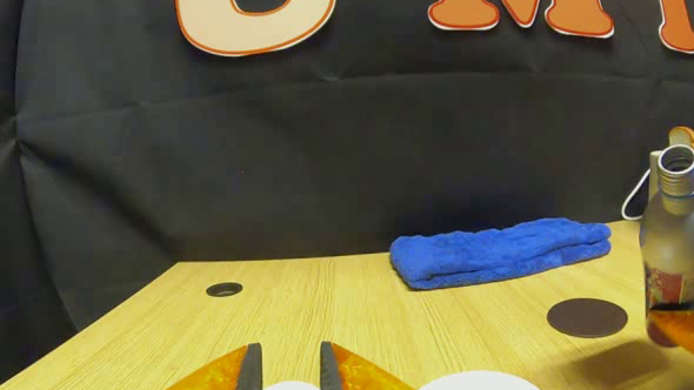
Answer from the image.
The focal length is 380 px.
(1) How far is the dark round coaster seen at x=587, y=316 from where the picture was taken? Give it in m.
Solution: 0.343
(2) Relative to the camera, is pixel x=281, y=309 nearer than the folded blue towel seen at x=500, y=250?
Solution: Yep.
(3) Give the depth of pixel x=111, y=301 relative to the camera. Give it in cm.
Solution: 64.0
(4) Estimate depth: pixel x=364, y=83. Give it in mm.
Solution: 577
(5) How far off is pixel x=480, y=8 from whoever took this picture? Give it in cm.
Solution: 51.0
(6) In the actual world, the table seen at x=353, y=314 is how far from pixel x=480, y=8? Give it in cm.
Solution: 54.9
